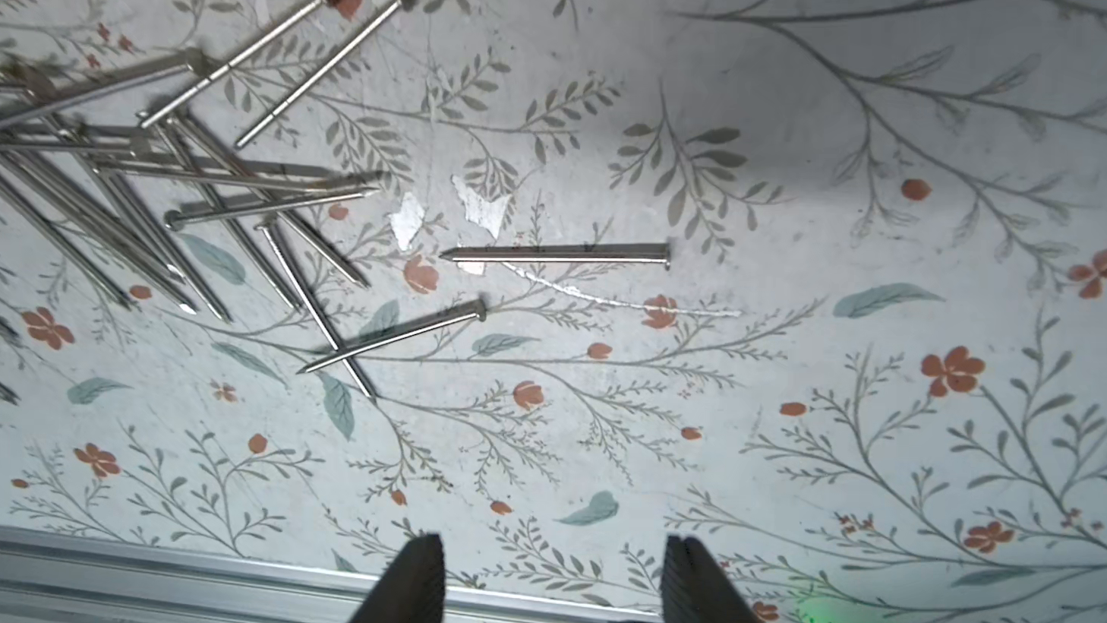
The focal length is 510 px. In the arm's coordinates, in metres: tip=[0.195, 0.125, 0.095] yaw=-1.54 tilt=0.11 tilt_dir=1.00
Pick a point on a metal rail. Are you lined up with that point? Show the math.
Metal rail: at (168, 608)
Going straight down, the gripper lands at: (587, 320)
Offset right in the picture ≈ -0.215 m
Offset up in the picture ≈ -0.171 m
Picture right, in the arm's axes = (cos(yaw), sin(yaw)) = (cos(-1.54), sin(-1.54)) = (0.031, -1.000)
Picture up, in the arm's axes = (-sin(yaw), cos(yaw)) = (1.000, 0.031)
Move = offset right * picture right + offset up * picture up = -0.215 * (0.031, -1.000) + (-0.171) * (1.000, 0.031) = (-0.178, 0.210) m
New position = tip + move = (0.195, 0.125) + (-0.178, 0.210) = (0.017, 0.335) m
Length of the move = sqrt((-0.178)^2 + 0.210^2) = 0.275 m
Lined up (within 0.02 m)? 0.275 >= 0.02, so no
